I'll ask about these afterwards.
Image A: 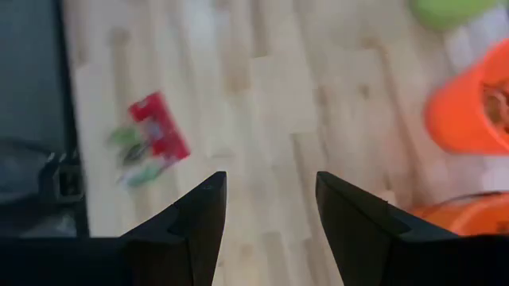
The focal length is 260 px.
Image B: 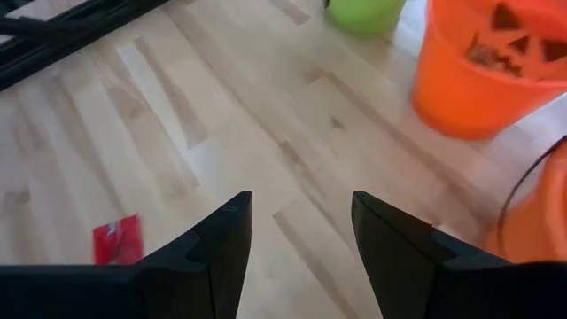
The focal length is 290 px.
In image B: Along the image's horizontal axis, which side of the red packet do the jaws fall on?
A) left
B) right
B
